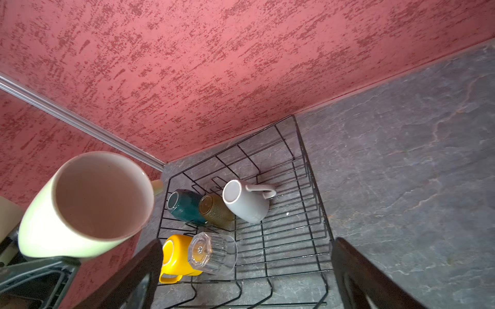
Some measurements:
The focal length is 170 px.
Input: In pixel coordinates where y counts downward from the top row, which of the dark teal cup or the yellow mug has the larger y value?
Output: the yellow mug
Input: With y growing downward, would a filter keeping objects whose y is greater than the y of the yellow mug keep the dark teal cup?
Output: no
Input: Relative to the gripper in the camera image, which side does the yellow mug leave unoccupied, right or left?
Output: right
